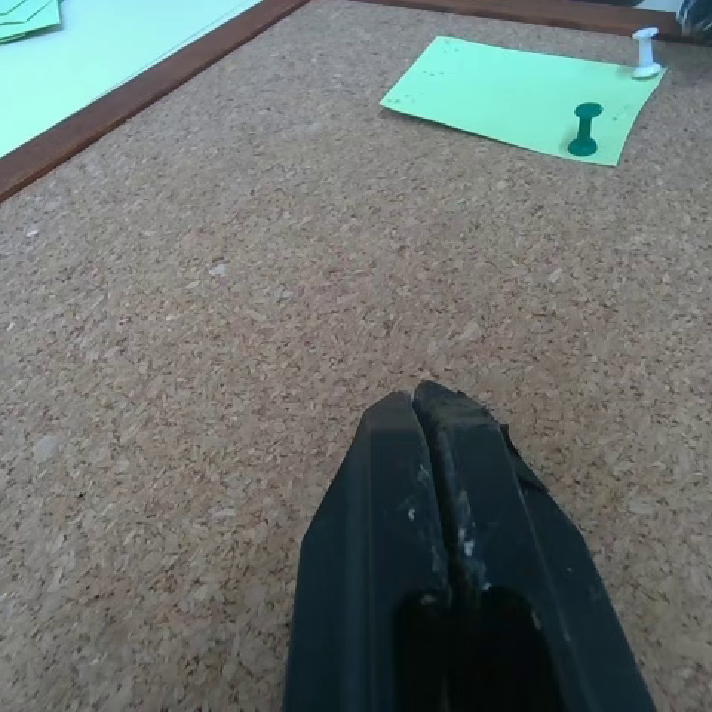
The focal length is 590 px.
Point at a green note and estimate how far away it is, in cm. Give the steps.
Location: (512, 97)
Edge pixels: (402, 77), (633, 119)
Span in pixels = sqrt((633 - 402)^2 + (119 - 77)^2) = 235 px
Real span ≈ 7.3 cm
Distance = focal length * real span / span in pixels = 590 * 7.3 / 235 = 18.3 cm
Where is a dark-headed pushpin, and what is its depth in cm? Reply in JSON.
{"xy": [582, 147], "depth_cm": 15.8}
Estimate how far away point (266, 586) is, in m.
0.090
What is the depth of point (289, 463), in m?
0.104
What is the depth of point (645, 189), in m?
0.146
